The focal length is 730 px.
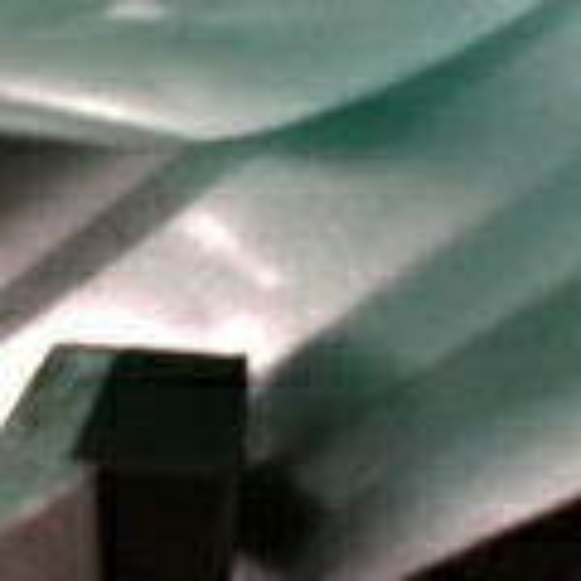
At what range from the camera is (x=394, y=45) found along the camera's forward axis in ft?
0.399

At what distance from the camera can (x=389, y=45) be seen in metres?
0.122
